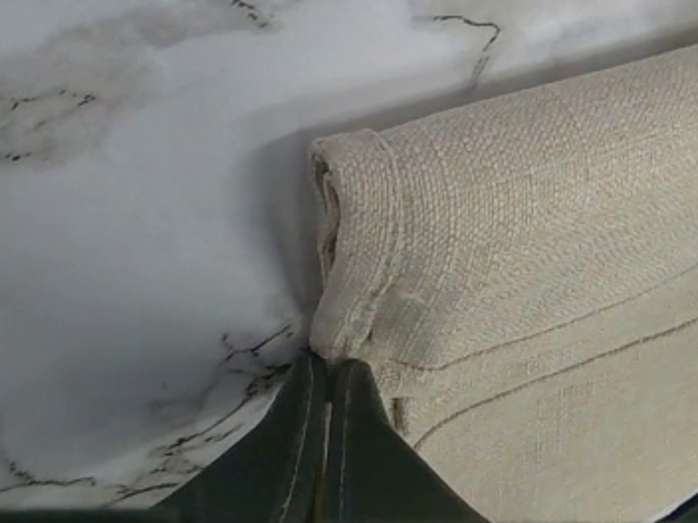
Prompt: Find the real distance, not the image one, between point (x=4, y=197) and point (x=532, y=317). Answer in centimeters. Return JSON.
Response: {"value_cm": 10.1}

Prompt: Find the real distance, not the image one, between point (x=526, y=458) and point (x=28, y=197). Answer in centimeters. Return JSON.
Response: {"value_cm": 15.0}

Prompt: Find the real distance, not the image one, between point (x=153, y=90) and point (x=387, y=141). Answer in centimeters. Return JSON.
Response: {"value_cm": 3.6}

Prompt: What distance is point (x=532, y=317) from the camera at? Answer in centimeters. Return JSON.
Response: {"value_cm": 15.8}

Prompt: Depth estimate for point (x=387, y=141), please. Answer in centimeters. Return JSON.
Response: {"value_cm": 12.1}

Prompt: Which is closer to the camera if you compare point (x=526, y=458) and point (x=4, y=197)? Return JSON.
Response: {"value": "point (x=4, y=197)"}

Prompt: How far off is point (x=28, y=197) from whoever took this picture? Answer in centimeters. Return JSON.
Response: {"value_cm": 10.6}

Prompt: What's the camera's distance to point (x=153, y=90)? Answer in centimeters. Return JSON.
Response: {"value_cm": 10.6}

